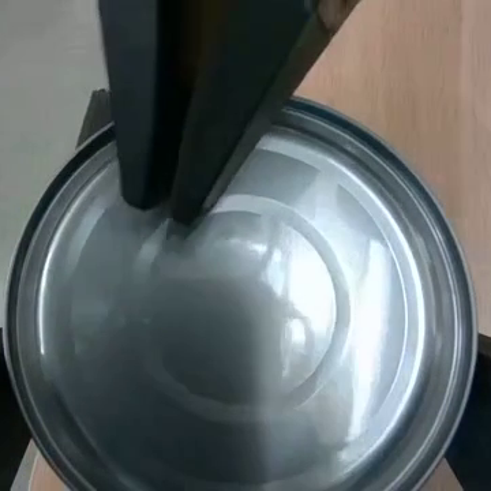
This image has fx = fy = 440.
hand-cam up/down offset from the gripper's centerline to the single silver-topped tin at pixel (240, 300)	1.9 centimeters up
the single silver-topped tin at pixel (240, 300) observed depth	8.1 centimeters
